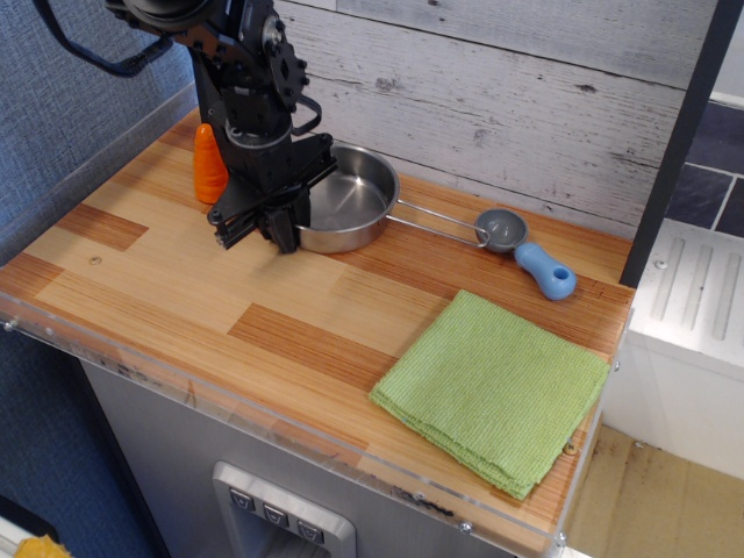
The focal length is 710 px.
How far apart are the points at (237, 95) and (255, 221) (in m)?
0.097
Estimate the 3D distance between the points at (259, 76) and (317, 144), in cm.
8.6
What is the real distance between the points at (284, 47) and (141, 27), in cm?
7.7
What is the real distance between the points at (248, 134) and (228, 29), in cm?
8.7
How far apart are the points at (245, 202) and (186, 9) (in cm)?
16.8
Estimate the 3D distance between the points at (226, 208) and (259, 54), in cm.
11.5
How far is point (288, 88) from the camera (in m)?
0.398
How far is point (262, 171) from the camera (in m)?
0.433
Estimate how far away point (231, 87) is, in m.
0.389
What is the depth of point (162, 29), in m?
0.336
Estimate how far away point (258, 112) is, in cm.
39.9
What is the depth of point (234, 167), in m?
0.459
